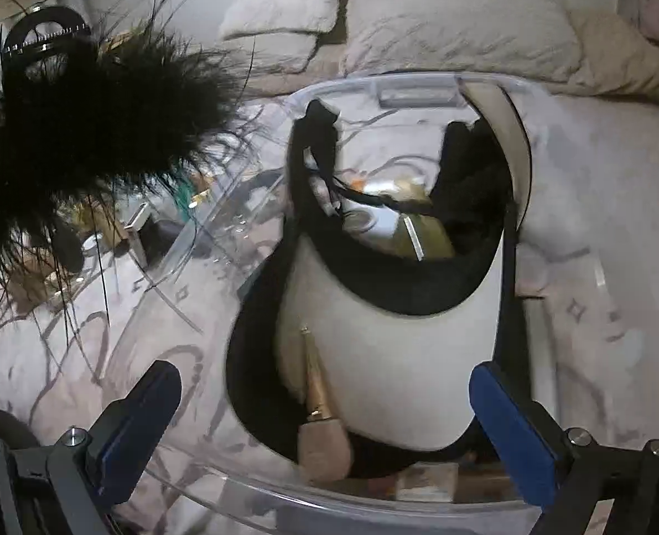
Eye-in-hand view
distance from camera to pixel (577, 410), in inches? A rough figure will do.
approximately 9 inches

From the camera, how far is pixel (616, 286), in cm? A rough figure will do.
approximately 31 centimetres

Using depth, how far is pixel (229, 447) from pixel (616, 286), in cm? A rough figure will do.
approximately 47 centimetres

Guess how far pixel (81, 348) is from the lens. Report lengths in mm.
approximately 395 millimetres

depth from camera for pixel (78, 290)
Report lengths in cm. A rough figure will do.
approximately 48 centimetres

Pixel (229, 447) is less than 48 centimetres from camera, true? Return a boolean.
true

